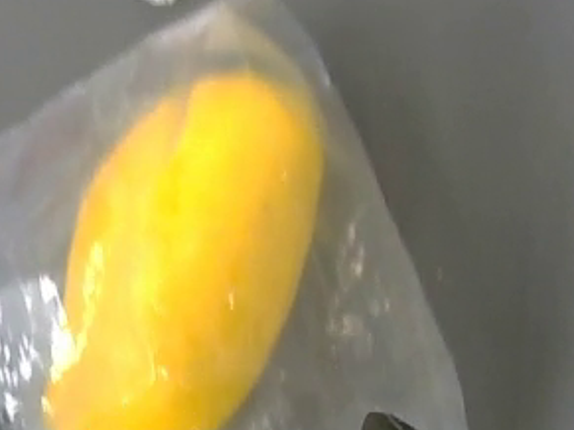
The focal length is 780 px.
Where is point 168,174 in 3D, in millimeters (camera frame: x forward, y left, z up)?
(196, 30, 10)

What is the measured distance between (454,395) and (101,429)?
0.318ft

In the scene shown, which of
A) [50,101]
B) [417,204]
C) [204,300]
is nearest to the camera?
[204,300]

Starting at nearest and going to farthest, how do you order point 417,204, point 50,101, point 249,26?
point 417,204 < point 249,26 < point 50,101

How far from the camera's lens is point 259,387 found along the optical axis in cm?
23.5

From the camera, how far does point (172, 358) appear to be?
191 millimetres

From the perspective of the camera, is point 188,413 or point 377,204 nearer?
point 188,413

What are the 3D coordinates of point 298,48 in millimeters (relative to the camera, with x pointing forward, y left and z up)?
(243, -3, 49)

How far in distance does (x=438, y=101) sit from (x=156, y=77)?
0.091m

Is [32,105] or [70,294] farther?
[32,105]

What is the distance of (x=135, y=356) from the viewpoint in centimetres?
19.2

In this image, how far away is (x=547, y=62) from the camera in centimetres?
21.8

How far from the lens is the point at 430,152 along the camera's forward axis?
22.5 cm

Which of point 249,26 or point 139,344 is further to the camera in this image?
point 249,26

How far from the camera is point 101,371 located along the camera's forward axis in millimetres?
195

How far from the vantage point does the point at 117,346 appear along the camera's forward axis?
7.61 inches

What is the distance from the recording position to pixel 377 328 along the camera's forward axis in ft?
0.736

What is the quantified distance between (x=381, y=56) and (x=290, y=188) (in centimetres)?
5.8

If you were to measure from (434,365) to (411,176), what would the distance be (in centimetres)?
5.3

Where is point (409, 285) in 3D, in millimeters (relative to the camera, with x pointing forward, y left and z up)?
(223, -34, -20)

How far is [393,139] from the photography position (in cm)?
22.9

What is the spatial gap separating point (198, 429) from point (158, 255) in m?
0.048

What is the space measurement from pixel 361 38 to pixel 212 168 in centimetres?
7.0
